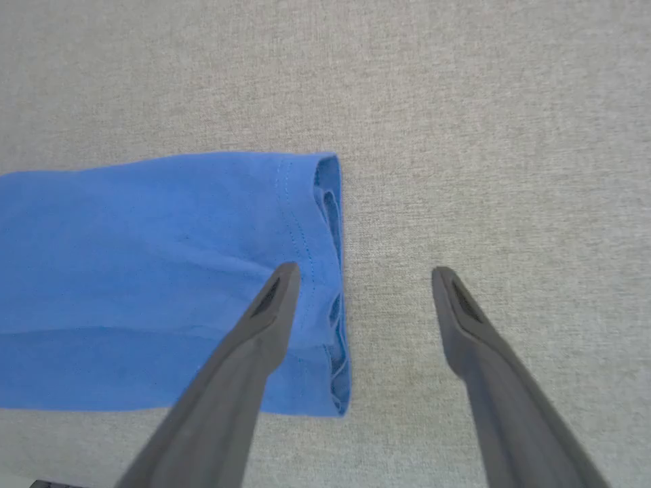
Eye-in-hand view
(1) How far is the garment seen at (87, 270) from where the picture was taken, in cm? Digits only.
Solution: 18.5
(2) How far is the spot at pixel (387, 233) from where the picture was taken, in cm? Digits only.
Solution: 15.5
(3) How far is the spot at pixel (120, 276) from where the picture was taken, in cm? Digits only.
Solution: 18.0
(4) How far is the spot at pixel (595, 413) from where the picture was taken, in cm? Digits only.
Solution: 13.2
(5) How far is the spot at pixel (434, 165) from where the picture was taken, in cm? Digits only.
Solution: 15.2
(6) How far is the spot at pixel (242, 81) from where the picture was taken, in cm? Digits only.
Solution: 18.0
